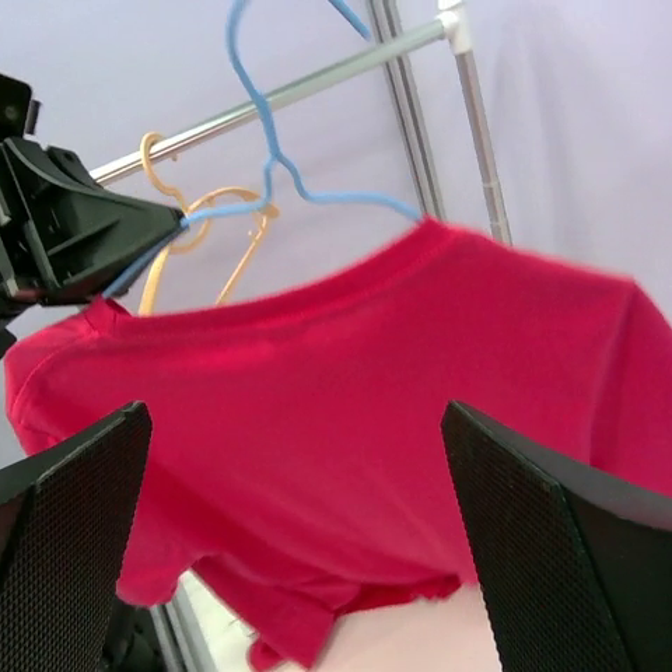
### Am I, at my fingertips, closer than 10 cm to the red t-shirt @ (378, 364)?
No

